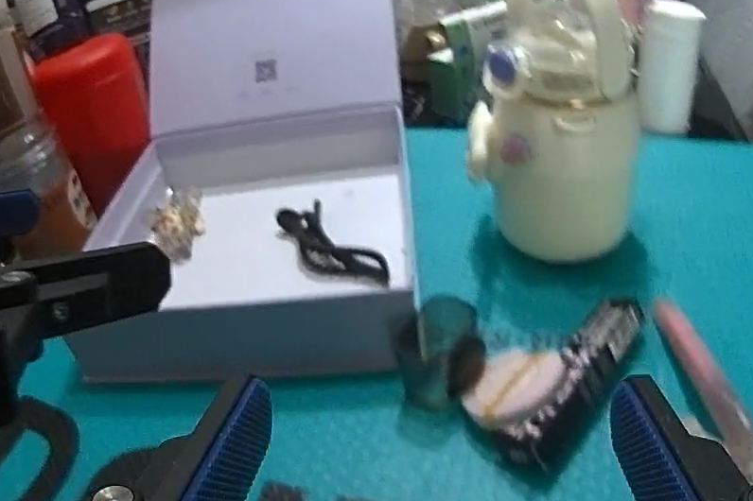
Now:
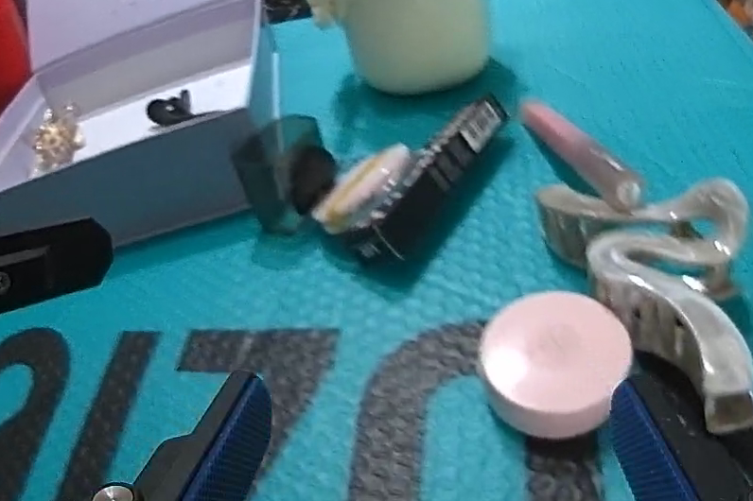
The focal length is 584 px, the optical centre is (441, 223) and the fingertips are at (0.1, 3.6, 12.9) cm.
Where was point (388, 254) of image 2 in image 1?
[534, 463]
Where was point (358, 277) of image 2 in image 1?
[502, 471]
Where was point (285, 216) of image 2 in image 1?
[430, 389]
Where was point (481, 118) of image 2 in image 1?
[625, 325]
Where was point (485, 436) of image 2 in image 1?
out of view
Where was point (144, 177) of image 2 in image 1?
[294, 326]
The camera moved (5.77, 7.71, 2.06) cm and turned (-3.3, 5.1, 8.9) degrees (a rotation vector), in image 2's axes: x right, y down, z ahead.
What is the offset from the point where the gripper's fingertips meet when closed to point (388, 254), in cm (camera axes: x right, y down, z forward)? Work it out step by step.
In image 1: (534, 463)
Lens distortion: too large to triangulate
Depth by eye ≈ 23.8 cm
Right of the camera = (x - centre x) * depth / focal length = (388 - 441) * 23.8 / 584 = -2.2 cm
Down from the camera = (y - centre y) * depth / focal length = (254 - 223) * 23.8 / 584 = 1.3 cm
From the fingertips = (right, down, depth) - fingertips = (-2.2, 1.3, 23.8) - (0.1, 3.6, 12.9) = (-2.3, -2.3, 10.9) cm
Would closing now pinch that exact spot? no
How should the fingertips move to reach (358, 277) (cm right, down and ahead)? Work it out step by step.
In image 1: (502, 471)
Lens distortion: too large to triangulate
Depth by eye ≈ 25.0 cm
Right of the camera = (x - centre x) * depth / focal length = (358 - 441) * 25.0 / 584 = -3.6 cm
Down from the camera = (y - centre y) * depth / focal length = (277 - 223) * 25.0 / 584 = 2.3 cm
From the fingertips = (right, down, depth) - fingertips = (-3.6, 2.3, 25.0) - (0.1, 3.6, 12.9) = (-3.7, -1.3, 12.1) cm
Would closing now pinch that exact spot? no
